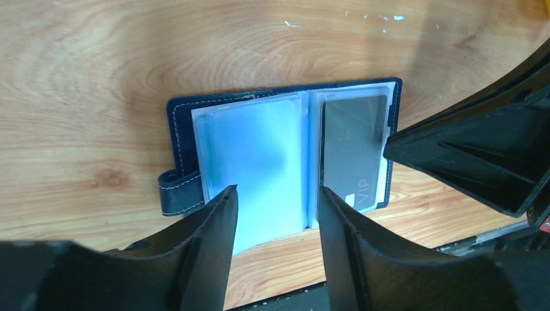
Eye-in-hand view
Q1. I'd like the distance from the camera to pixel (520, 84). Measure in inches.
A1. Somewhere near 5 inches.

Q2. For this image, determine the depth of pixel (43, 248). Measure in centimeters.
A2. Roughly 3 centimeters.

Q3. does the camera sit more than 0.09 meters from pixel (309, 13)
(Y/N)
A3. Y

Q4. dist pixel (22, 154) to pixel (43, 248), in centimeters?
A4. 13 centimeters

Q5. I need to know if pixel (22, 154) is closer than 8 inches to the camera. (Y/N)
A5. Y

